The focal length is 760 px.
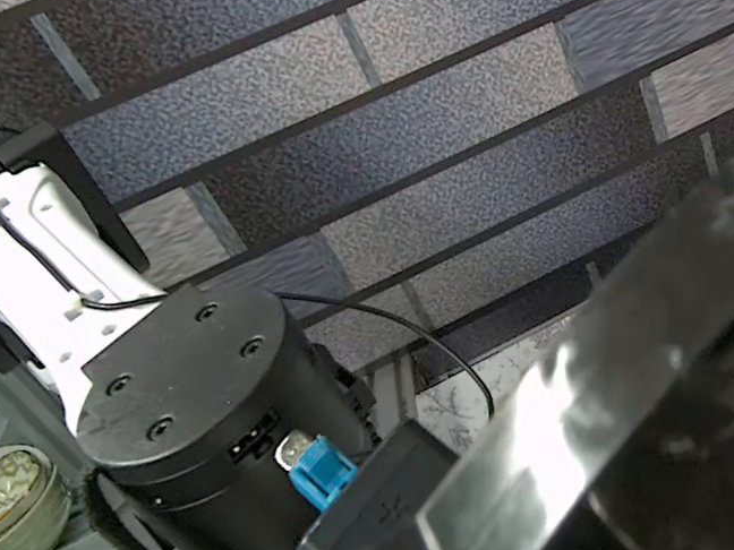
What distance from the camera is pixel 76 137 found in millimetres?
731

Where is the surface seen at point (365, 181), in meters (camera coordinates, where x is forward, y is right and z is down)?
(0.766, 0.003, -0.084)

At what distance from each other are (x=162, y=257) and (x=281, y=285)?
4.15 inches

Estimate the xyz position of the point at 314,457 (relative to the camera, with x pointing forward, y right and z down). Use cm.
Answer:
(19.0, -0.9, 3.7)

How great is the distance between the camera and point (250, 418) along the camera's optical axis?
0.775 ft

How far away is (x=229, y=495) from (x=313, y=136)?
1.715 feet

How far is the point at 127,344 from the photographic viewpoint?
10.57 inches

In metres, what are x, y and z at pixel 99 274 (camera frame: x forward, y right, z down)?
(0.381, -0.105, -0.004)

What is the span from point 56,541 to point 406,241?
0.434 m

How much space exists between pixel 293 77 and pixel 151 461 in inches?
20.31

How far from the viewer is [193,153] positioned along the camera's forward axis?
74.1 centimetres

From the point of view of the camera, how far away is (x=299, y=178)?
760mm

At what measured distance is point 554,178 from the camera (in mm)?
777

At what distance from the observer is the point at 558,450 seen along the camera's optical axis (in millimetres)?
64

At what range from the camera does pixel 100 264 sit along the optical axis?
0.381m

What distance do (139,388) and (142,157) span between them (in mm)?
519

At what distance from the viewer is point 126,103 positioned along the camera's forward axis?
2.350 feet

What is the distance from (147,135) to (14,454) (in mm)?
402
